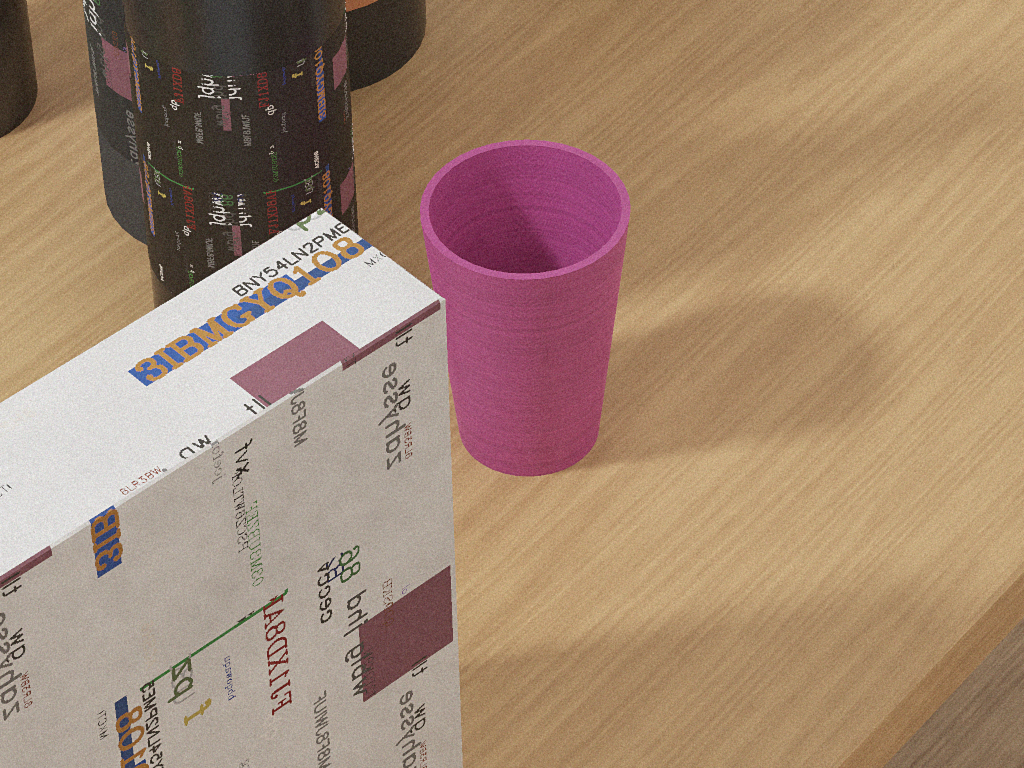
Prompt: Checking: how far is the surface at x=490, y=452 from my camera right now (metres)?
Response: 1.42 m.

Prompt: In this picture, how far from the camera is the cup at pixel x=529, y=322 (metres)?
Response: 1.36 m.

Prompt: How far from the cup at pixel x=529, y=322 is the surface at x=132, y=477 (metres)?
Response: 0.27 m.

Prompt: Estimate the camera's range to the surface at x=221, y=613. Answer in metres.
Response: 1.18 m.

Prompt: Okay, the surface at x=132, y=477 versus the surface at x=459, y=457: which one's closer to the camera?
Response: The surface at x=132, y=477.

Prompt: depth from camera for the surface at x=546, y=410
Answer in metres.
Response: 1.40 m.

